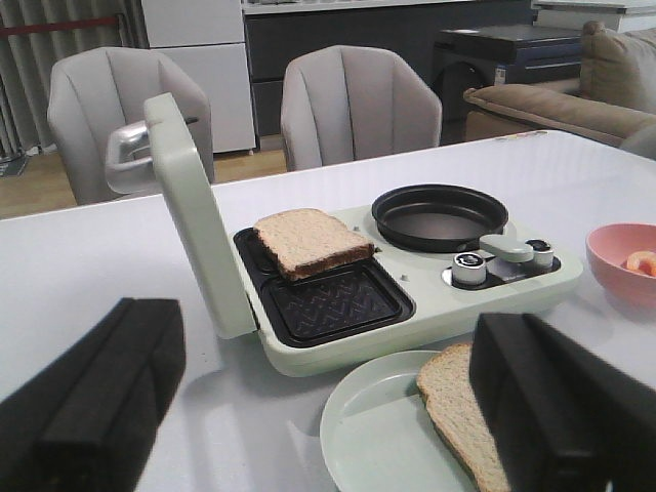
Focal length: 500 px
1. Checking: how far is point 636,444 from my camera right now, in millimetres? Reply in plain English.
From where the picture was taken, point 636,444 is about 68 millimetres away.
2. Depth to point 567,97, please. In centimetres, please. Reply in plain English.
Point 567,97 is at a depth of 169.8 centimetres.
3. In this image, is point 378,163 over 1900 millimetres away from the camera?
no
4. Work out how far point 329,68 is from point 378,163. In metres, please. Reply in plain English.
The 3D distance between point 329,68 and point 378,163 comes to 0.560 metres.
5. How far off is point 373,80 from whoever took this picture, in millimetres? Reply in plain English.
The distance from the camera to point 373,80 is 1477 millimetres.
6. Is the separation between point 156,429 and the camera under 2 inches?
no
